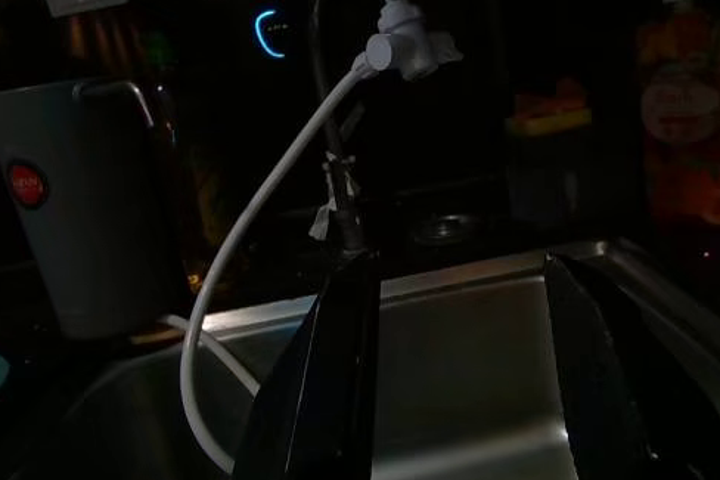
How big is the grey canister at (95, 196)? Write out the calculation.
Physical size ≈ 23.9 cm
Edge pixels: (54, 83), (142, 325)
Size in the image = √((142 − 54)² + (325 − 83)²) = 258 px
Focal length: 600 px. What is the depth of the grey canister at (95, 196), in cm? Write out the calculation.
Distance = focal length × physical size / size in the image = 600 × 23.9 / 258 = 55.6 cm
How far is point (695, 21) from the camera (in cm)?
53.8
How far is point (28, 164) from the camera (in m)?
0.527
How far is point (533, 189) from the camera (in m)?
0.653
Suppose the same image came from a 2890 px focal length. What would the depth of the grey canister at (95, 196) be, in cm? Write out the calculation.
Distance = focal length × physical size / size in the image = 2890 × 23.9 / 258 = 267.7 cm
